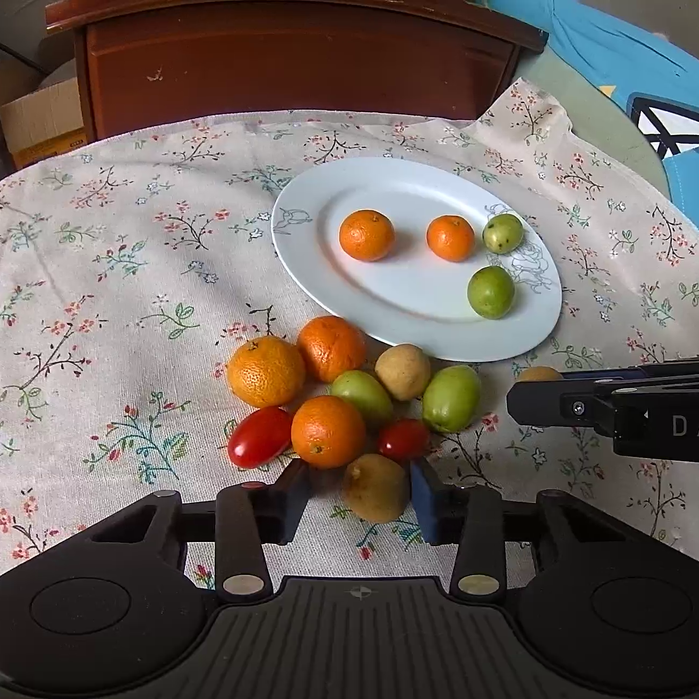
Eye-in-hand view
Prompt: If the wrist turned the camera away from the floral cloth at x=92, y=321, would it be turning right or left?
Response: right

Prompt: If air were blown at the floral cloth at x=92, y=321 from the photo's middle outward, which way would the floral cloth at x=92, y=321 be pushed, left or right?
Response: left

